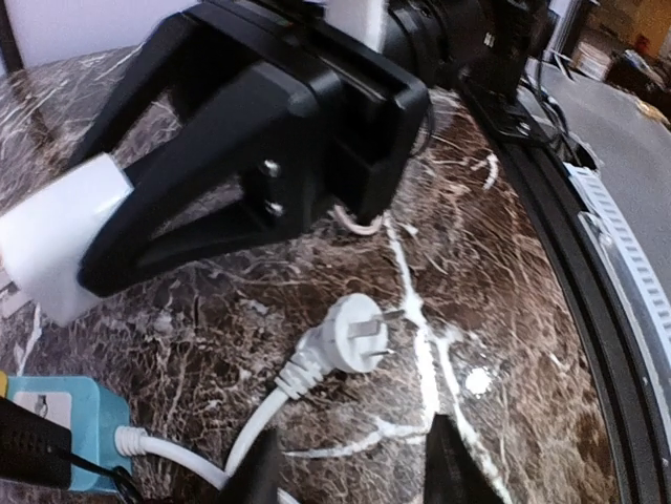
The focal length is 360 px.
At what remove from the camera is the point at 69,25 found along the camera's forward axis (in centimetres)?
42.0

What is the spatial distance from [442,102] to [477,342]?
0.265 meters

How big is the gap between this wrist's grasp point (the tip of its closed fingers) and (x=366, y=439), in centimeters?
6.4

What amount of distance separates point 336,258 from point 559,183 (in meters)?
0.231

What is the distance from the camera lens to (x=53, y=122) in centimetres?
28.5

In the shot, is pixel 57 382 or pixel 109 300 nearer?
pixel 57 382

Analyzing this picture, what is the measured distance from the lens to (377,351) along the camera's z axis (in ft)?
0.511

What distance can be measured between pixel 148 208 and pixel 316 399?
11.6 cm

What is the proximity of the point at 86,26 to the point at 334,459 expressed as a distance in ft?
2.261

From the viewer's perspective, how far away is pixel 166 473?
12.8cm

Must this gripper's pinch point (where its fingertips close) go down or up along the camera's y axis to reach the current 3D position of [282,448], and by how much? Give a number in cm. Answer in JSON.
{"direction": "down", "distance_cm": 3.2}

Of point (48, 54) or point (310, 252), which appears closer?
point (310, 252)

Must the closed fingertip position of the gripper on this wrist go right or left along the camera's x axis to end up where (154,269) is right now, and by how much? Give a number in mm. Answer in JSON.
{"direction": "left", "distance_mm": 55}

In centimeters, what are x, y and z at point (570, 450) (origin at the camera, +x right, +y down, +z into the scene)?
(13.1, 10.6, 14.2)

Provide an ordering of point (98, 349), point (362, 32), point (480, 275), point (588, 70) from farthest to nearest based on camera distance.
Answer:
point (588, 70)
point (480, 275)
point (98, 349)
point (362, 32)

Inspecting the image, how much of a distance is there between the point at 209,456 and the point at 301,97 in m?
0.145

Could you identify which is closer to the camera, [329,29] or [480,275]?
[329,29]

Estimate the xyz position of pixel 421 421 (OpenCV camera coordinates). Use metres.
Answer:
(0.045, 0.079, 0.154)

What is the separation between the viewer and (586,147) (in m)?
0.330

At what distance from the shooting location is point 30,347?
0.151m

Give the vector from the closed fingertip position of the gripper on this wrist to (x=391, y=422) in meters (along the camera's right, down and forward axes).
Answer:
(0.028, 0.024, 0.060)

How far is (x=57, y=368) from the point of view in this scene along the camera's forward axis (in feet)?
0.485

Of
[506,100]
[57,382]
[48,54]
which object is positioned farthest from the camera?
[48,54]

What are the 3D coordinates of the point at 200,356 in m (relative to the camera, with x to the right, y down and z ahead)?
(-0.062, 0.050, 0.165)

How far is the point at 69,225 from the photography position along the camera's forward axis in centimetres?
7.7

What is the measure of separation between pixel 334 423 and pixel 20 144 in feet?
1.258

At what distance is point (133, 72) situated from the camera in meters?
0.092
